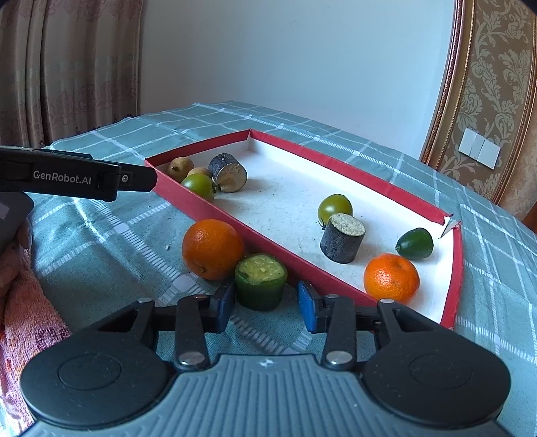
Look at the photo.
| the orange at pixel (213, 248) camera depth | 15.5 cm |
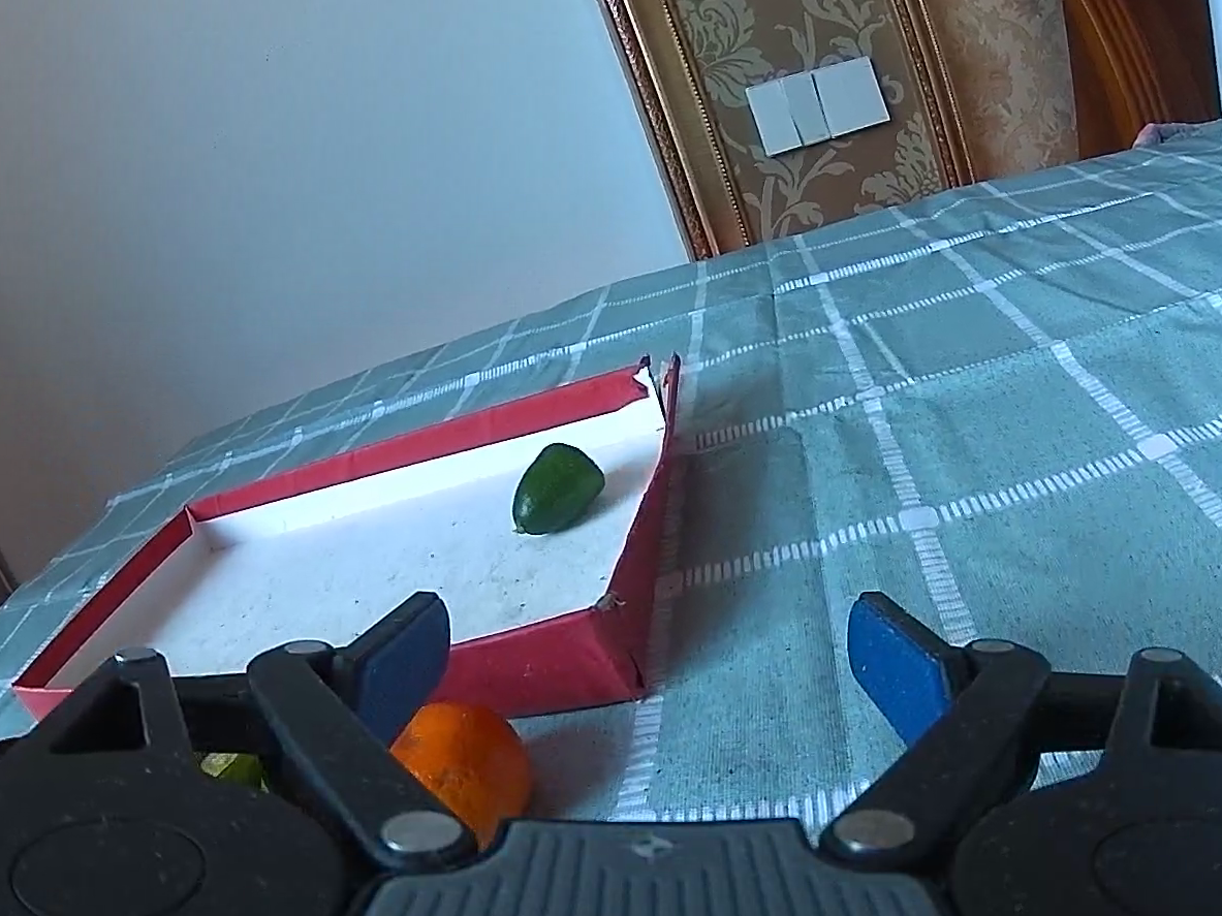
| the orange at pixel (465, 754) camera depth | 17.0 cm |
